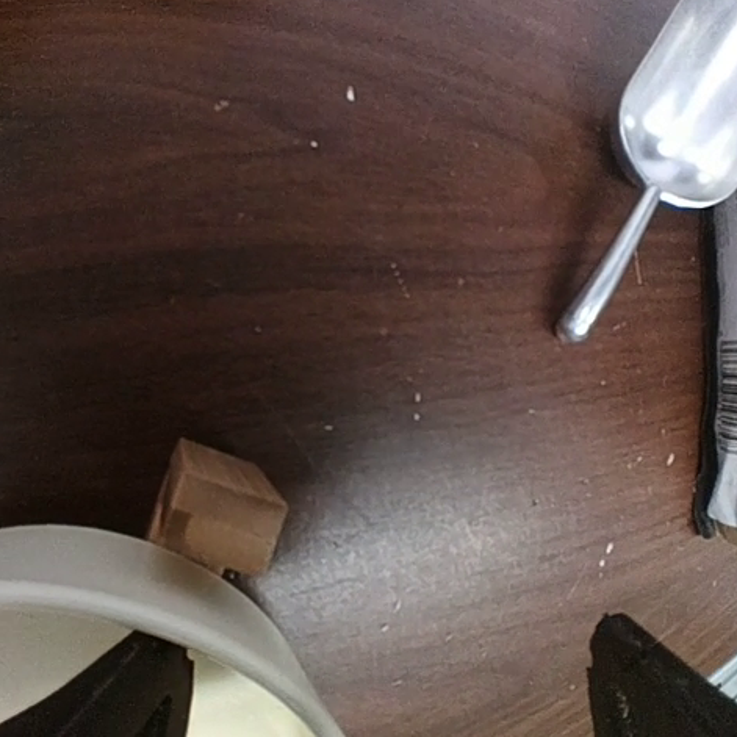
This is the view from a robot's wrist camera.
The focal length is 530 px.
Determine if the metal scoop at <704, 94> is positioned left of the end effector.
No
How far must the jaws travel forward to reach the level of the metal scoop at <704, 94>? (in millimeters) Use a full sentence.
The approach-axis offset between the TCP and the metal scoop at <704, 94> is 120 millimeters.
